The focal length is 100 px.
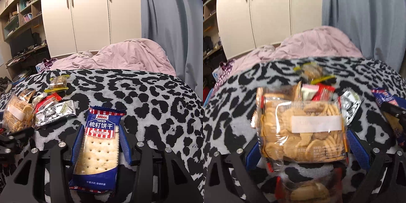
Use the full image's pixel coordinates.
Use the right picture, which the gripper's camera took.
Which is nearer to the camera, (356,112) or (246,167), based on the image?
(246,167)

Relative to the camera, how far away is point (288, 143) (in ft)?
0.272

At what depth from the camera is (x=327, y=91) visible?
160 mm

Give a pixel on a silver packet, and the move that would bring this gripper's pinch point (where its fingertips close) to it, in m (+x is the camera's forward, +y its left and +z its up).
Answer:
(351, 103), offset (0.007, -0.068, 0.033)

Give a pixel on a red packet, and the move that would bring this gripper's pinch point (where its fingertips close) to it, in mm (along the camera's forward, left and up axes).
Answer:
(324, 93), offset (25, -28, 49)

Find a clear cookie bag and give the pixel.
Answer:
(302, 128)

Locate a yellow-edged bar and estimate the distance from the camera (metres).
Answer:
(313, 72), 0.167 metres

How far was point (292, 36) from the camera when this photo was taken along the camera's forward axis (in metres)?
0.751

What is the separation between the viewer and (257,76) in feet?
0.677

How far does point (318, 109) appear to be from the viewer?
0.098m

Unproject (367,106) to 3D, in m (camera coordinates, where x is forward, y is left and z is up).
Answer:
(0.147, -0.114, -0.009)

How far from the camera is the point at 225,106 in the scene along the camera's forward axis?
0.150m

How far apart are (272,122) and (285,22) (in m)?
1.181

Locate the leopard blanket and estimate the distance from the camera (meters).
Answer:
(230, 112), 0.140 meters

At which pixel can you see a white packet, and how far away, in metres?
(308,92), 0.144 metres

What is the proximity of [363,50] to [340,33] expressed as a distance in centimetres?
34.3

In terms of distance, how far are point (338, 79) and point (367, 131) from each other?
0.122 meters

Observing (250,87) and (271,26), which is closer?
(250,87)

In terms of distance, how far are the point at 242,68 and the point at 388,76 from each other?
797 mm

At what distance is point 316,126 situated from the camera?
0.089 meters

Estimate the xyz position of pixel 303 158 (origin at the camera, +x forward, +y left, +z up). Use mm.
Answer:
(79, 1, -53)

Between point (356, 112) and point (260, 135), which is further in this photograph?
point (356, 112)

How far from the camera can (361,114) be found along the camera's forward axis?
13.6 centimetres
